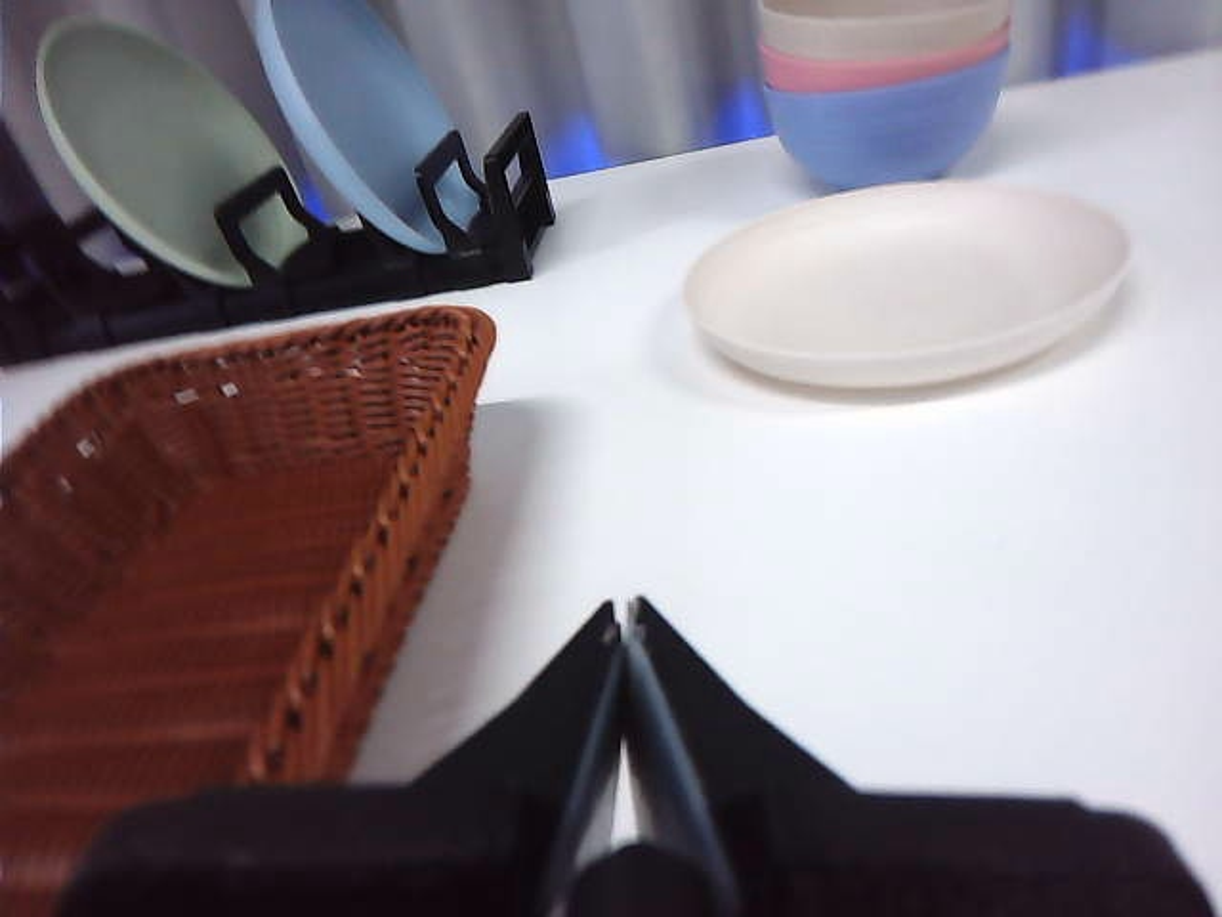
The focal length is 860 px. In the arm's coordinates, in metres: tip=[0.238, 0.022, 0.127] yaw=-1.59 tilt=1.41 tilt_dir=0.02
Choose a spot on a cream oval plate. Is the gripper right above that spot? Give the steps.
Cream oval plate: at (915, 281)
Spot straight below the gripper: below the image
Offset right in the image ≈ 0.131 m
Offset up in the image ≈ 0.334 m
Image right, in the arm's axes = (cos(yaw), sin(yaw)) = (cos(-1.59), sin(-1.59)) = (-0.019, -1.000)
Image up, in the arm's axes = (-sin(yaw), cos(yaw)) = (1.000, -0.019)
Move = offset right · image right + offset up · image up = 0.131 · (-0.019, -1.000) + 0.334 · (1.000, -0.019) = (0.332, -0.137) m
New position = tip + move = (0.238, 0.022) + (0.332, -0.137) = (0.570, -0.115) m
Length of the move = √(0.332² + (-0.137)²) = 0.359 m
Lined up (within 0.02 m)? 0.359 ≥ 0.02, so no
